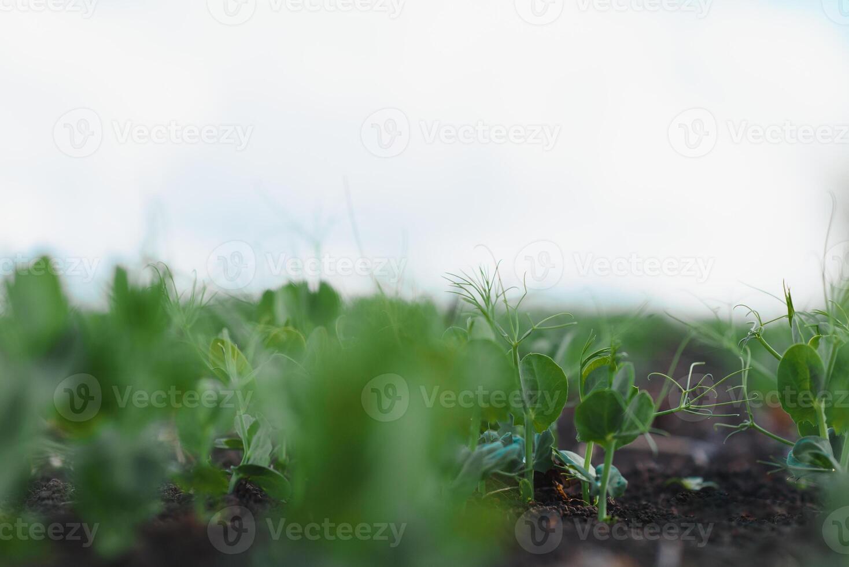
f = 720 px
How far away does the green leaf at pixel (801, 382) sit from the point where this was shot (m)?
0.357 metres, roughly.
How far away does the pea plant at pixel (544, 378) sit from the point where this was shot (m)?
0.346 metres, roughly.
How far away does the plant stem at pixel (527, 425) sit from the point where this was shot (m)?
0.357 metres, roughly.
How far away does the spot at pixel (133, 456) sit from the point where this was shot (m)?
0.249 metres, roughly.
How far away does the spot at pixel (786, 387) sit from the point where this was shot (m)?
0.360 metres, roughly.
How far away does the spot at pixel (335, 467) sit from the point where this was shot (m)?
0.224 metres, roughly.
